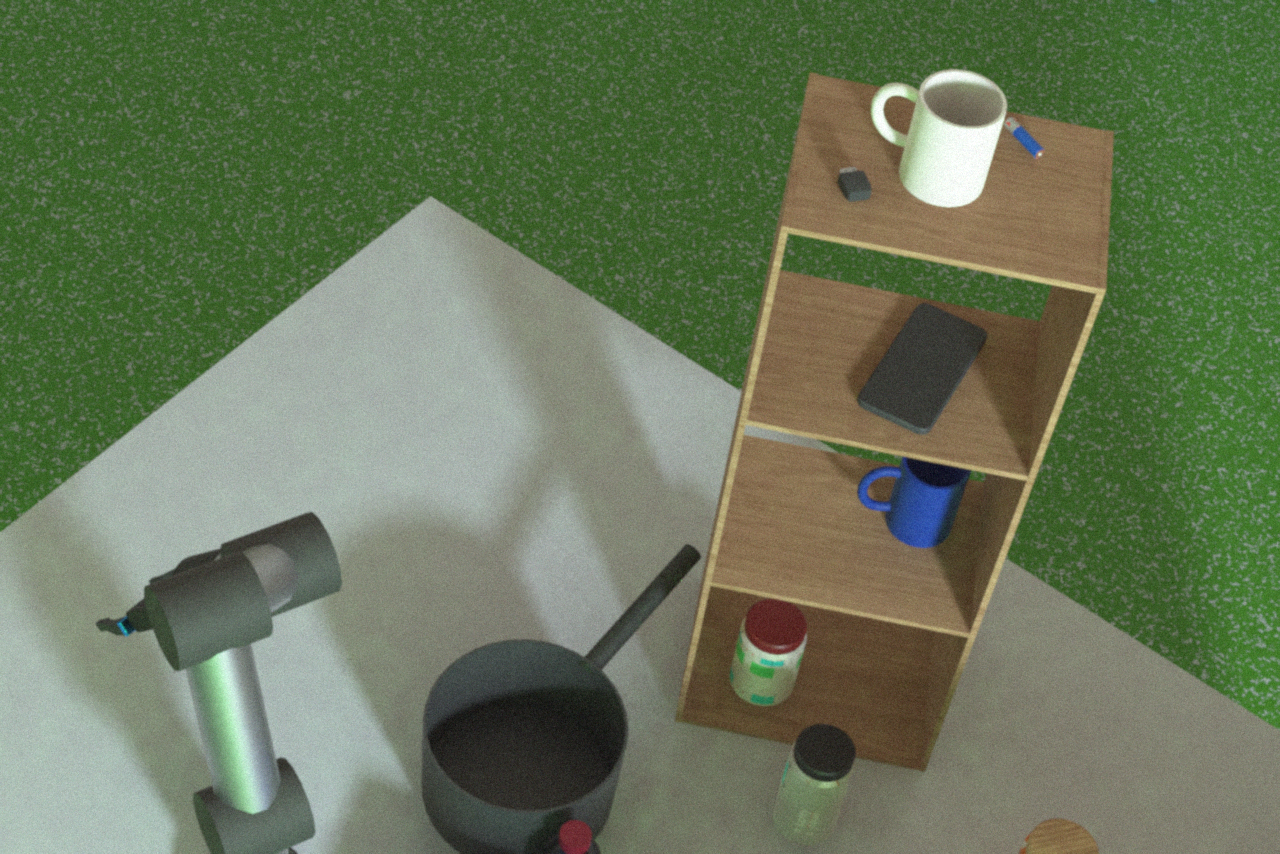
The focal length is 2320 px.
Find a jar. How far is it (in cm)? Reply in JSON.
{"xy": [768, 652], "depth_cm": 234.7}
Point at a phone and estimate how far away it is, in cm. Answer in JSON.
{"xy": [922, 368], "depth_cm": 209.1}
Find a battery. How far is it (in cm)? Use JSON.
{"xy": [1024, 137], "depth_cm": 194.5}
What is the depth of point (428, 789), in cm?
226.3
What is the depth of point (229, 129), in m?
3.872
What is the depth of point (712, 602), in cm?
250.1
